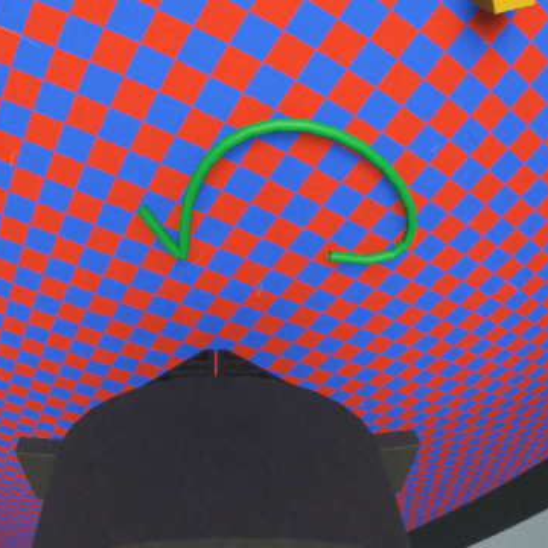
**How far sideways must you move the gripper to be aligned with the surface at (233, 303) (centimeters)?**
1.1 cm right.

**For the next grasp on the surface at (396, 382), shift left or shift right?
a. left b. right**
b

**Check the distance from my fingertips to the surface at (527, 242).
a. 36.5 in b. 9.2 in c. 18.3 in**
b

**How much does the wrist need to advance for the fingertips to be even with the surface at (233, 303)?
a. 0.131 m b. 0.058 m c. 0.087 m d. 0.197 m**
a

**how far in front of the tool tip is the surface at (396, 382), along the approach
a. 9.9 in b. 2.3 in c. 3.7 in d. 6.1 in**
d

